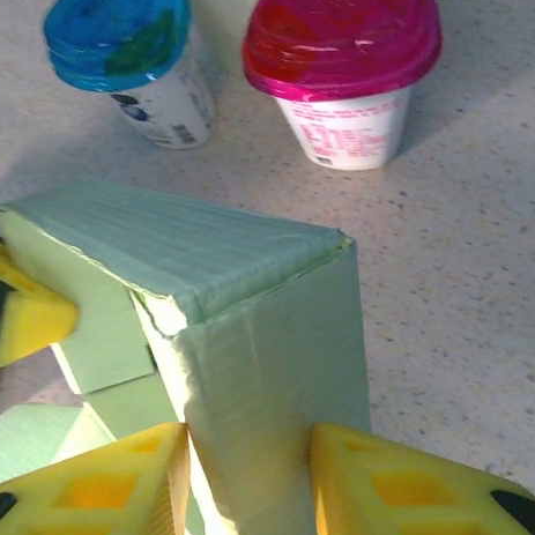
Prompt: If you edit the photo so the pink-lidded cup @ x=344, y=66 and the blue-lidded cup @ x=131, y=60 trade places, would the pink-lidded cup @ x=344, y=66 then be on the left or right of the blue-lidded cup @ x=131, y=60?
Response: left

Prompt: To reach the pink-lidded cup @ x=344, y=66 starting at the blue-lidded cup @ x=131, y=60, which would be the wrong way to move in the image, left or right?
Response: left

